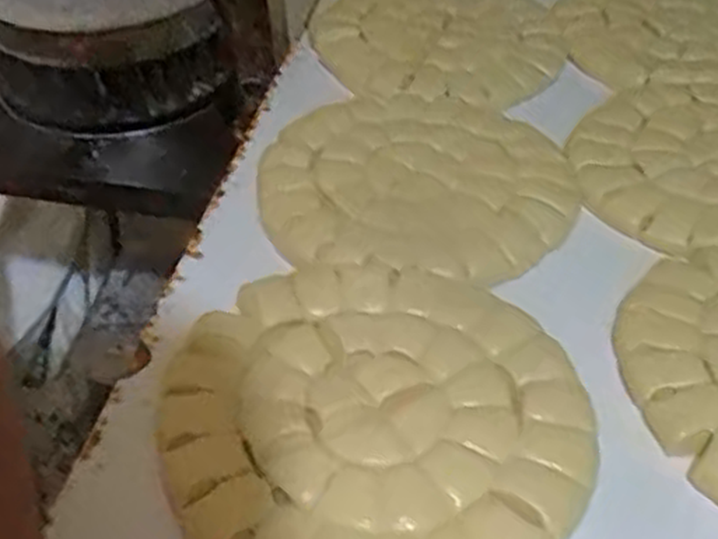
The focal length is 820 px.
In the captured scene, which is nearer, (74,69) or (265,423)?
(265,423)

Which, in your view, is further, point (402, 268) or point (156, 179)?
point (156, 179)

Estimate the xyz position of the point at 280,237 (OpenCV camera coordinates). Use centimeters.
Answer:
(-7.5, -3.1, 78.7)

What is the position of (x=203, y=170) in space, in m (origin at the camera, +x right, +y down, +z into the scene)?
(-0.191, -0.122, 1.018)

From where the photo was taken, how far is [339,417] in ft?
2.04

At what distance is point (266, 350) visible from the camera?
0.68 meters

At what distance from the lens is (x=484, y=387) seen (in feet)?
2.11

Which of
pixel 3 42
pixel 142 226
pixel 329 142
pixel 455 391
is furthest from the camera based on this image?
pixel 142 226

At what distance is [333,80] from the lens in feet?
3.30

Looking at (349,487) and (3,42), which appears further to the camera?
(3,42)

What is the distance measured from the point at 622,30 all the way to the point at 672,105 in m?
0.21

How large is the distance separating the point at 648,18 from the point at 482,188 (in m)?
0.45

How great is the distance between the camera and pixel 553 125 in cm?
92.7

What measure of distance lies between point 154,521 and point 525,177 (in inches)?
19.15

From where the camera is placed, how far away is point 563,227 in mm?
797

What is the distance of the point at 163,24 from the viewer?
0.99m

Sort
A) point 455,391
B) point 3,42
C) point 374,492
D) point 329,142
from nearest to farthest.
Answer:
point 374,492, point 455,391, point 329,142, point 3,42

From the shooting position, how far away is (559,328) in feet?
2.33

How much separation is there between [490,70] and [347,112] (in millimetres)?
192

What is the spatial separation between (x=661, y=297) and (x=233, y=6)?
1.943 ft

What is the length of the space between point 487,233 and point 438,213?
0.169ft

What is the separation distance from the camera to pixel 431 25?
1.08 metres

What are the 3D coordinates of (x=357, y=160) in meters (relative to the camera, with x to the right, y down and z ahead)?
(-0.001, -0.113, 0.854)
